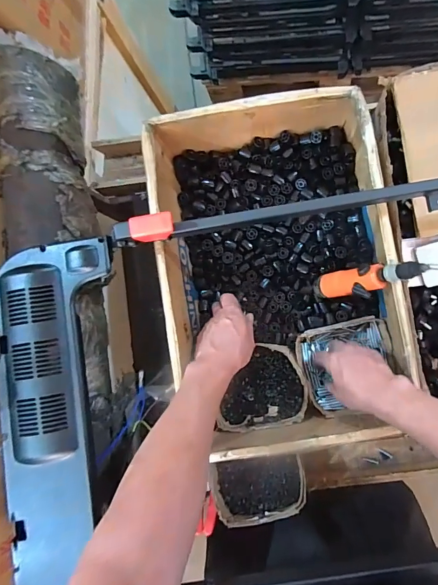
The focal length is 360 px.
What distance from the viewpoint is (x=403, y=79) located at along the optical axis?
51.9 centimetres

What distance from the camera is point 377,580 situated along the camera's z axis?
1.626ft

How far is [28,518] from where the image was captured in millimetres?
531

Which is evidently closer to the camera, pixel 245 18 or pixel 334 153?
pixel 334 153

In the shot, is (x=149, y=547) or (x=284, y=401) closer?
(x=149, y=547)

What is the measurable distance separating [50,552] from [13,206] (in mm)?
479

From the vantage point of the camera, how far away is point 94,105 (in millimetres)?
867

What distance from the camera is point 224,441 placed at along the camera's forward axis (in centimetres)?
57.0

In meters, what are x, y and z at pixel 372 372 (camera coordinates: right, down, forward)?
(0.215, 0.109, 0.473)

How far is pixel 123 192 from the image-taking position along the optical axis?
2.936 ft

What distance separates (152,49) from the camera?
4.754 feet

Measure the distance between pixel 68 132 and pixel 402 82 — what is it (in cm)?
54.5

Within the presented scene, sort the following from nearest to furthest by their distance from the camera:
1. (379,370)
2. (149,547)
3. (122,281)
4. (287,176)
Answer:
(149,547), (379,370), (287,176), (122,281)

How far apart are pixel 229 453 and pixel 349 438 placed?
168 mm

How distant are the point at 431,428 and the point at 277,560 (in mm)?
356

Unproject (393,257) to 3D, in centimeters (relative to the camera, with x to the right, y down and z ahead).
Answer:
(25.6, -5.0, 48.5)

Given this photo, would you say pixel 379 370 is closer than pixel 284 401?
Yes

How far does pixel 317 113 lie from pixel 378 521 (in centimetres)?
74.0

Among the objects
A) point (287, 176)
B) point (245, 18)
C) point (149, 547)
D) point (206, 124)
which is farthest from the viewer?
point (245, 18)

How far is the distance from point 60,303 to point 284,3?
1.088 m

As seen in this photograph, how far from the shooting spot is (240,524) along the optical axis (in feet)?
2.054

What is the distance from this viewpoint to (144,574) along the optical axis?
0.329m

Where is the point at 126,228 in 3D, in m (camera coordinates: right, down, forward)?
(-0.111, -0.083, 0.492)
